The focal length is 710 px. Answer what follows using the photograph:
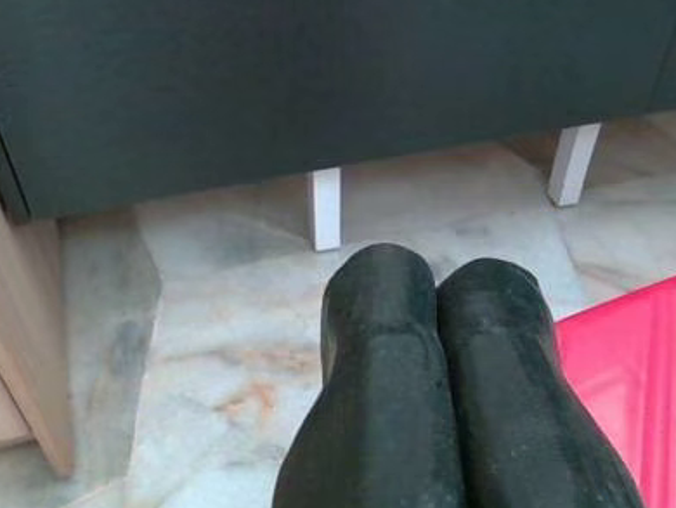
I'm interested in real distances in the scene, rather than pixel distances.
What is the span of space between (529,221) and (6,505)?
2.613 ft

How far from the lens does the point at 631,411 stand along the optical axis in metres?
0.313

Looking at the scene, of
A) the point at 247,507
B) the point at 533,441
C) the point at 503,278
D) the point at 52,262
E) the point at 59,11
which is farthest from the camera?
the point at 52,262

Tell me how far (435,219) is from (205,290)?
0.368 metres

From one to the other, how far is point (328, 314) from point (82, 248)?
39.71 inches

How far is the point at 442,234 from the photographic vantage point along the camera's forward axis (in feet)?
3.489

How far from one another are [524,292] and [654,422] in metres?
0.258

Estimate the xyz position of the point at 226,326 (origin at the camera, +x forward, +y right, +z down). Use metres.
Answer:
(0.931, -0.145, 0.096)

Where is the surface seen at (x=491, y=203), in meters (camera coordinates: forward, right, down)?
(1.123, 0.247, -0.080)

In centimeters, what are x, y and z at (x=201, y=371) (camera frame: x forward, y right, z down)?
(87.5, -16.7, 14.6)

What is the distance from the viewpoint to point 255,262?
1.022 meters

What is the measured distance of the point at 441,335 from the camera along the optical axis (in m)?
0.086

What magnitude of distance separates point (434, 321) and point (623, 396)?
10.66 inches

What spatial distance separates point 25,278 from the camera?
0.748m

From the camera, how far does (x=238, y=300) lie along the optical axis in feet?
3.168

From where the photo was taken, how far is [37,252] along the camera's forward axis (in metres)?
0.838

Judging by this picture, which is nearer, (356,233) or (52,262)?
(52,262)

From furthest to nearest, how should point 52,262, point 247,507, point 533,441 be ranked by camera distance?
point 52,262 > point 247,507 > point 533,441

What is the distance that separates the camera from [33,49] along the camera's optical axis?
625 millimetres

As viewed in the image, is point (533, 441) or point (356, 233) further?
point (356, 233)

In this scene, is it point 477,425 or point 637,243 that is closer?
point 477,425

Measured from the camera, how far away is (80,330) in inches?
36.26

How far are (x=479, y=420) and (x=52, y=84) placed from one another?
0.668 meters
